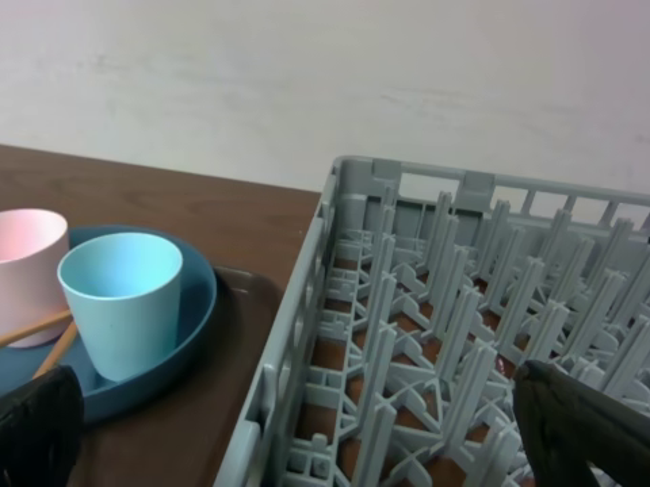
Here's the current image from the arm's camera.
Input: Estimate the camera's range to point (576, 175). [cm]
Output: about 55.4 centimeters
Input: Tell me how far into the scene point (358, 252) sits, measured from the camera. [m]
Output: about 0.461 meters
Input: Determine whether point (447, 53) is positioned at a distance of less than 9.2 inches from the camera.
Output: no
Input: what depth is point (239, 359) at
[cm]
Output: about 33.1 centimeters
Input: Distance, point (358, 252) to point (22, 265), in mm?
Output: about 300 millimeters
